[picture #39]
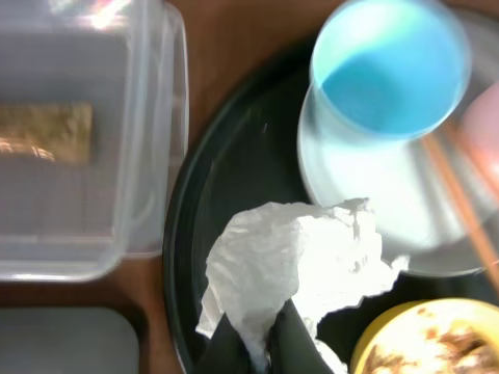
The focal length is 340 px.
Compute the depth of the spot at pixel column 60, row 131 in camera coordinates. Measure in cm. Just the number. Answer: 24.2
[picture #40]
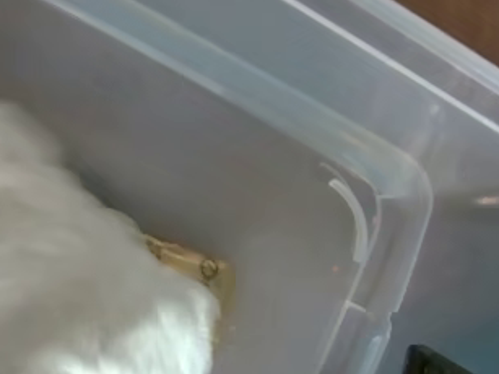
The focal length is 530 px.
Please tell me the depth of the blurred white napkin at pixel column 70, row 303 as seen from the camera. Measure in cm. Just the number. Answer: 15.5
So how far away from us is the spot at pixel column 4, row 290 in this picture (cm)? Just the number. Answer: 15.2
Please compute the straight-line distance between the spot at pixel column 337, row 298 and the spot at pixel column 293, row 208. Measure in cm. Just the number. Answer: 4.4
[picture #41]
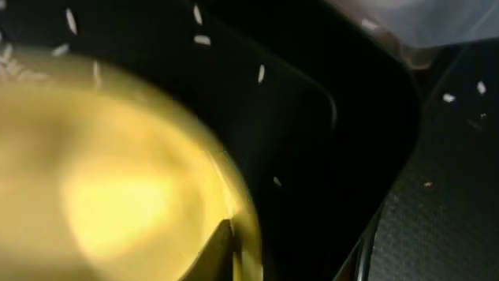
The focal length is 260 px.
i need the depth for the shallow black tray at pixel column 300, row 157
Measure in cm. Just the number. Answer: 12.4
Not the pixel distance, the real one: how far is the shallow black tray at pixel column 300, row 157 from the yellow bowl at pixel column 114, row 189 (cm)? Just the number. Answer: 8.6
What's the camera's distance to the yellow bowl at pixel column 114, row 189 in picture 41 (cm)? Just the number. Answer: 11.2
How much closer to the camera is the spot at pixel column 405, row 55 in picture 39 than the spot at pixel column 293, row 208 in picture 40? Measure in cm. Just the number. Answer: 5.0
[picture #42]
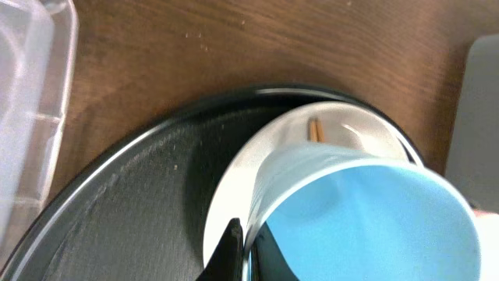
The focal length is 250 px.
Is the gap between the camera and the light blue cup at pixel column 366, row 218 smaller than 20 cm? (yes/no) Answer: yes
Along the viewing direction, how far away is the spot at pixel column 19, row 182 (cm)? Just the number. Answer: 13.5
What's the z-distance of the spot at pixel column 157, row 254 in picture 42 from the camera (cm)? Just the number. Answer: 16.7
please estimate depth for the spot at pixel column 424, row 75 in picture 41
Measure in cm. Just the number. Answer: 12.2
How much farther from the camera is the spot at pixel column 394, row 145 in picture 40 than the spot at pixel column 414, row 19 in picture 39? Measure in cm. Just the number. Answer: 6.3
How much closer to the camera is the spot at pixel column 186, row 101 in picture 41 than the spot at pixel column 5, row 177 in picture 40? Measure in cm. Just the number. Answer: 5.7
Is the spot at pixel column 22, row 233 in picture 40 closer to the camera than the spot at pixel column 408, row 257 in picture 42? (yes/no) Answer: no
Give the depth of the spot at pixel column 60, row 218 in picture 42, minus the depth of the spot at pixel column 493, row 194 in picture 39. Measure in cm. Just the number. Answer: -10.0
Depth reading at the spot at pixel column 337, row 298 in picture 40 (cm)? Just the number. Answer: 24.1
